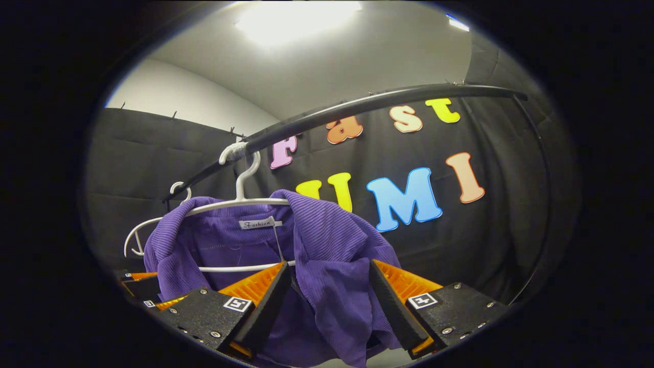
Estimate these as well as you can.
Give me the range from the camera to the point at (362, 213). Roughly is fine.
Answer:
0.78 metres
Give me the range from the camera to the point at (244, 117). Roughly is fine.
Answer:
2.21 metres
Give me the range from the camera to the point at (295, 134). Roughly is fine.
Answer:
0.18 metres
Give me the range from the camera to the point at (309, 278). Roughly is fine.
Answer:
0.16 metres
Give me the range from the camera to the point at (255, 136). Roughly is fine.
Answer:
1.19 metres
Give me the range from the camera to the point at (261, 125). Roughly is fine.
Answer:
2.58 metres
